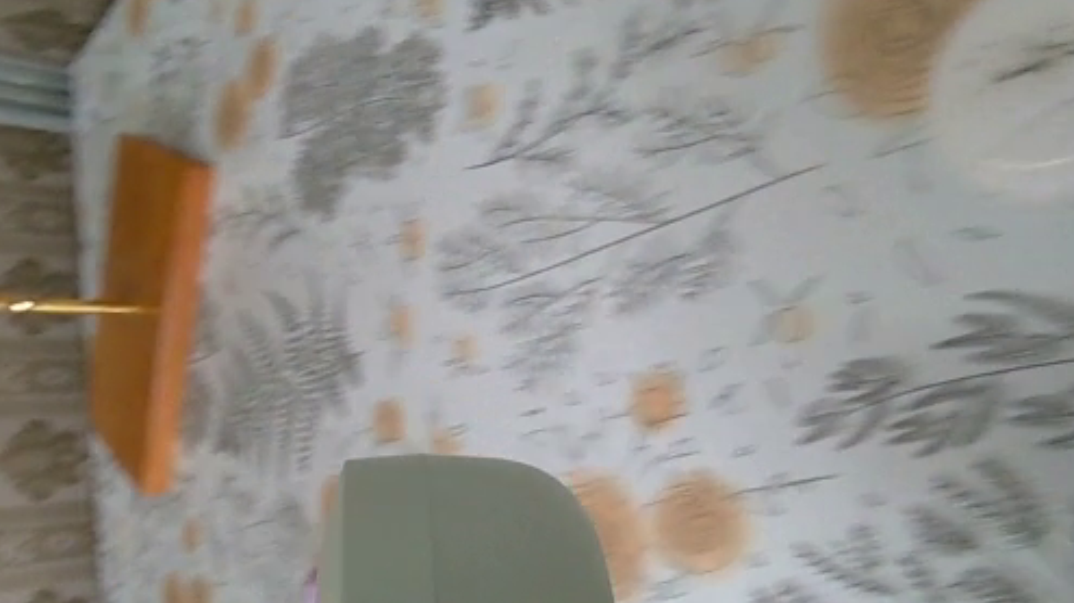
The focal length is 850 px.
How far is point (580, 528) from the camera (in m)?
0.09
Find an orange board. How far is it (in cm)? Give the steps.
Pixel: (161, 207)
Edges: (127, 468), (167, 150)
Apparent span = sqrt((167 - 127)^2 + (468 - 150)^2) = 321 px
Physical span: about 20.8 cm
Depth = focal length * physical span / apparent span = 850 * 20.8 / 321 = 55.1 cm
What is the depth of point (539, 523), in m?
0.09
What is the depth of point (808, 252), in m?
0.22
